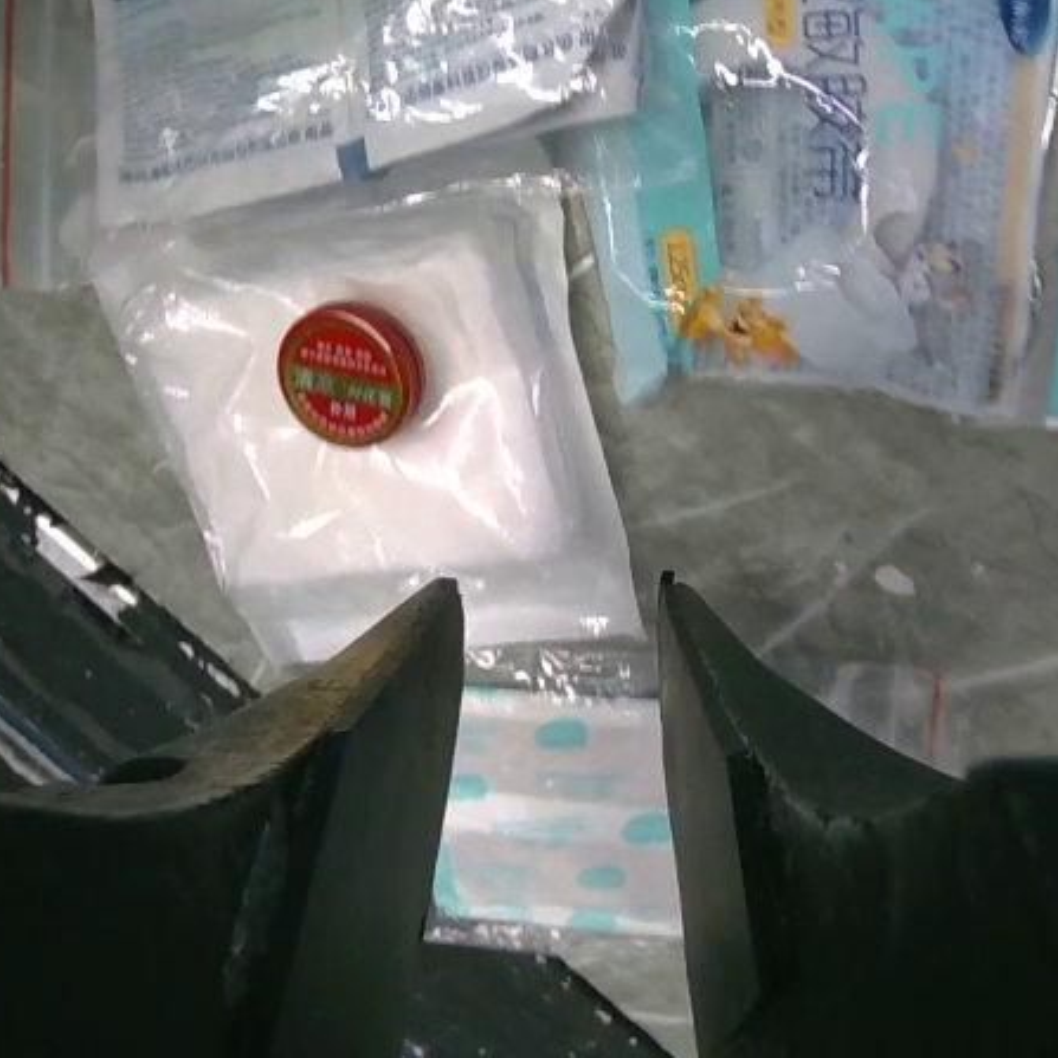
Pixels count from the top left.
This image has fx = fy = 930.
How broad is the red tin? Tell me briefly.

Something like 2.5 cm.

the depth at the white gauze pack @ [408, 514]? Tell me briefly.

Approximately 17.4 cm.

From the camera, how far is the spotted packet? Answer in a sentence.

I'd estimate 21.7 cm.

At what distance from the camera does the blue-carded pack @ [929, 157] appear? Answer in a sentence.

The camera is 13.7 cm from the blue-carded pack @ [929, 157].

